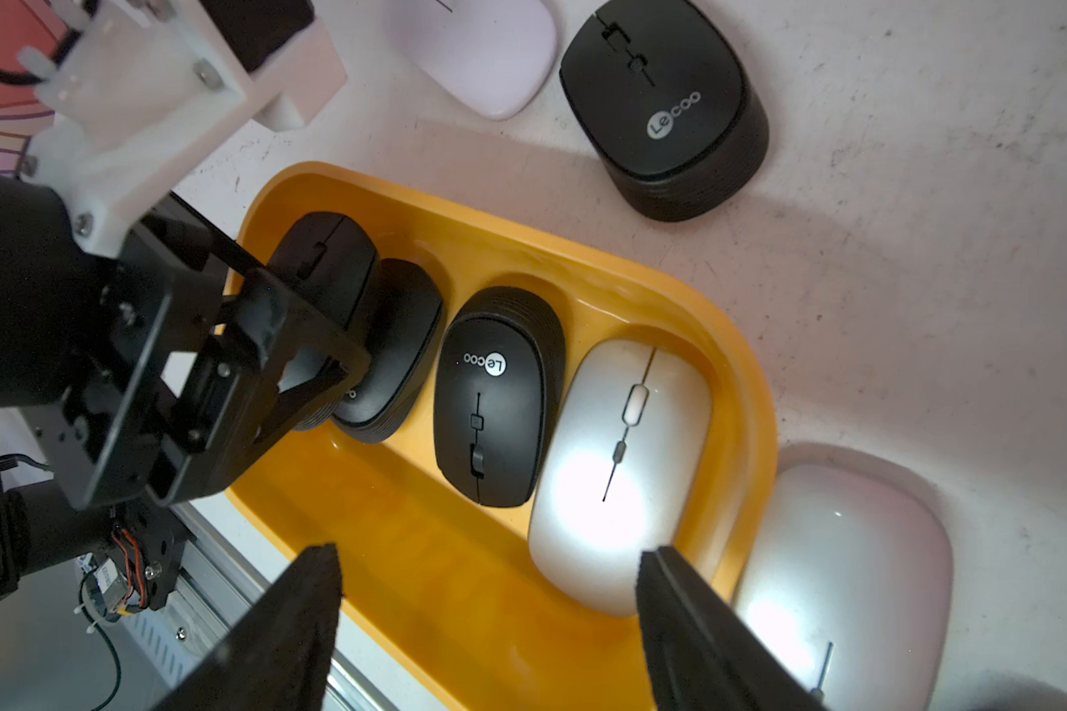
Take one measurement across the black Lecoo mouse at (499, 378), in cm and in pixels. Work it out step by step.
Real size: about 10.0 cm
Opposite edges: (479, 504), (514, 287)
Size in the image = sqrt((514 - 479)^2 + (504 - 287)^2) = 220 px
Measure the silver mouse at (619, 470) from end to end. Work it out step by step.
Real size: about 10.8 cm
Opposite edges: (577, 600), (658, 352)
Size in the image = sqrt((658 - 577)^2 + (600 - 352)^2) = 261 px
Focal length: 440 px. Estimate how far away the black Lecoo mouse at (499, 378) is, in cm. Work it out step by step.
Depth = focal length * real size / size in the image = 440 * 10.0 / 220 = 20.0 cm
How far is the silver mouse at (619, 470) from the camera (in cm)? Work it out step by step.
Depth = focal length * real size / size in the image = 440 * 10.8 / 261 = 18.2 cm
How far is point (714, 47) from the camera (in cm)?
16.7
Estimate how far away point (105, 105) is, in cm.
12.1
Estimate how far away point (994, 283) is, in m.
0.152
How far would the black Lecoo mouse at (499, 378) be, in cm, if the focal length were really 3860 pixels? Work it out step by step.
Depth = focal length * real size / size in the image = 3860 * 10.0 / 220 = 175.5 cm
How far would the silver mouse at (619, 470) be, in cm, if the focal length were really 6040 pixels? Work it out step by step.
Depth = focal length * real size / size in the image = 6040 * 10.8 / 261 = 249.9 cm
